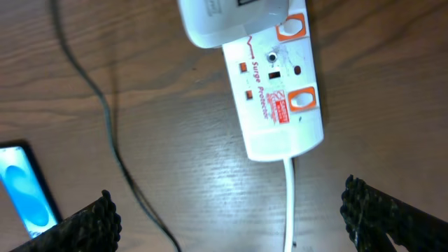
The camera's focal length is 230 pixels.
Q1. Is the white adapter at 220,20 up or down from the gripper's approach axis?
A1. Up.

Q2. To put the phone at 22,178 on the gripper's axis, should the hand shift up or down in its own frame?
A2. Down.

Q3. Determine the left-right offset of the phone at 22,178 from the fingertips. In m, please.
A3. Left by 0.281 m.

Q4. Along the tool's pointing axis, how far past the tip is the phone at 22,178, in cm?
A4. 18.3 cm.

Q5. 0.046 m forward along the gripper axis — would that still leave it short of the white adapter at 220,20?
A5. Yes.

